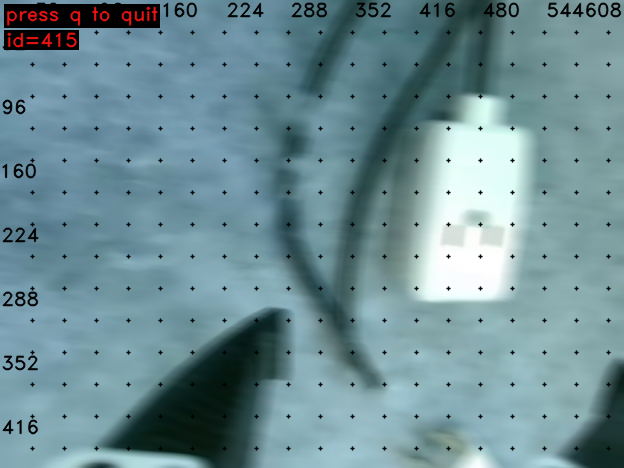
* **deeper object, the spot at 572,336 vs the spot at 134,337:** The spot at 572,336
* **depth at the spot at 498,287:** 0.124 meters
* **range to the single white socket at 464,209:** 0.116 meters
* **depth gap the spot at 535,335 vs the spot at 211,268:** 0.024 meters
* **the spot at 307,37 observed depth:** 0.118 meters
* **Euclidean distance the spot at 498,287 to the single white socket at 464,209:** 0.026 meters
